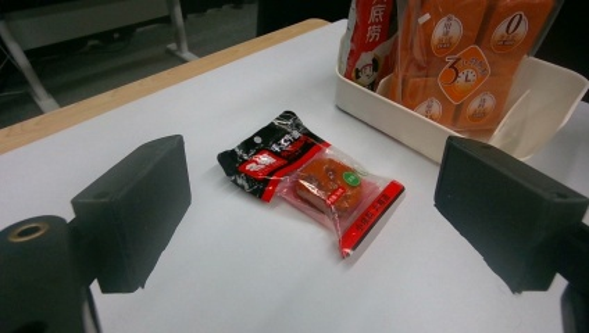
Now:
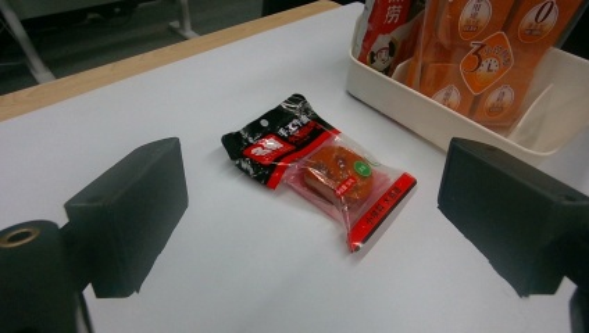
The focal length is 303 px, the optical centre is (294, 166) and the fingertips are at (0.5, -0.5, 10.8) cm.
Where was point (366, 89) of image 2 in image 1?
[353, 103]
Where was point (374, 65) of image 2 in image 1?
[359, 81]
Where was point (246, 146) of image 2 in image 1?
[241, 162]
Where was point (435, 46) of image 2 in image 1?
[412, 63]
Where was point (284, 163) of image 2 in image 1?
[276, 176]
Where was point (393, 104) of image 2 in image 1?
[379, 117]
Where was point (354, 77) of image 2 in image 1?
[342, 92]
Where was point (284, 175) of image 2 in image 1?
[277, 188]
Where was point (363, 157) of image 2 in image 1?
[352, 168]
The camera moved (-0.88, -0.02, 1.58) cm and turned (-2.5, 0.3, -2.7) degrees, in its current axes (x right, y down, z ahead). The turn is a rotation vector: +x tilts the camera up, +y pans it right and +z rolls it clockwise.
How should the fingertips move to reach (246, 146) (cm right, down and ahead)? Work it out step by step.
In image 1: (241, 162)
Lens distortion: small
With the camera's turn undone = (241, 162) rotated by (2.5, -0.3, 2.7) degrees = (240, 146)
Shift in x = 240 - 246 = -6 px, too small to triangulate
Depth by eye ≈ 27.5 cm
Right of the camera = (x - centre x) · depth / focal length = (246 - 294) · 27.5 / 303 = -4.4 cm
Down from the camera = (y - centre y) · depth / focal length = (146 - 166) · 27.5 / 303 = -1.8 cm
From the fingertips = (right, down, depth) - fingertips = (-4.4, -1.8, 27.5) - (0.5, -0.5, 10.8) = (-4.9, -1.3, 16.7) cm
If I closed now, would that point be between the fingertips? no
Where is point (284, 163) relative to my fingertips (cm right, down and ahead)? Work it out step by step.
In image 1: (276, 176)
Lens distortion: small, but the point shifts too little to triangulate reliably
Depth by eye ≈ 26.0 cm
Right of the camera = (x - centre x) · depth / focal length = (284 - 294) · 26.0 / 303 = -0.9 cm
Down from the camera = (y - centre y) · depth / focal length = (163 - 166) · 26.0 / 303 = -0.3 cm
From the fingertips = (right, down, depth) - fingertips = (-0.9, -0.3, 26.0) - (0.5, -0.5, 10.8) = (-1.4, 0.2, 15.2) cm
If I closed now, would that point be between the fingertips? no
